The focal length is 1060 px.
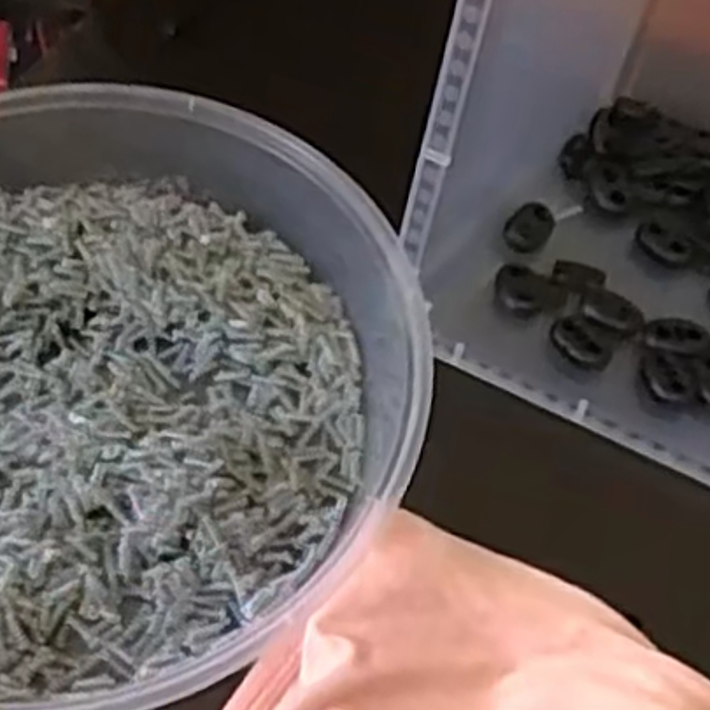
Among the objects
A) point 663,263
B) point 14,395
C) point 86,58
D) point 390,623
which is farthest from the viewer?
point 86,58

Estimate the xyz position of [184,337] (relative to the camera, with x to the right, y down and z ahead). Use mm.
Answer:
(-59, -6, 360)

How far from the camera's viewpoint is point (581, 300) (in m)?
0.38

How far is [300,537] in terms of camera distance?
319 millimetres

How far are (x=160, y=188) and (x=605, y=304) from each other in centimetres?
16.8

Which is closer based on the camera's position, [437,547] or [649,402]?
[437,547]

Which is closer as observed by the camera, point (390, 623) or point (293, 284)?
point (390, 623)

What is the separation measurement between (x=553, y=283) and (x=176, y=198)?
140mm

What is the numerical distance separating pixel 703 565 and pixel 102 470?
10.78 inches

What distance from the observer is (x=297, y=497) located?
12.90 inches

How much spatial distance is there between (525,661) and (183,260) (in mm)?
172

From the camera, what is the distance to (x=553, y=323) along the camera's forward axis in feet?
1.22

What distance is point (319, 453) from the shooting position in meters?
0.34

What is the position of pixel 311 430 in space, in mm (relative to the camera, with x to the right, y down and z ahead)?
(-15, 25, 345)

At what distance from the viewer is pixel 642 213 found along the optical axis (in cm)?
40.4

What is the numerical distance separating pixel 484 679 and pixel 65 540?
0.419 feet

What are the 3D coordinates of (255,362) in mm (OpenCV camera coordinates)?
(-34, 2, 358)

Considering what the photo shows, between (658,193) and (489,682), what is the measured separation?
0.20 meters

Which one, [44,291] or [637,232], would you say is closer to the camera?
[44,291]

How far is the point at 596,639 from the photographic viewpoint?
0.30 m

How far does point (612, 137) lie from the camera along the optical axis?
1.382 ft

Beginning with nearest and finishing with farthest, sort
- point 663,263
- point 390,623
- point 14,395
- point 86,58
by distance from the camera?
point 390,623 < point 14,395 < point 663,263 < point 86,58

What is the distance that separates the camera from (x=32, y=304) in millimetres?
355
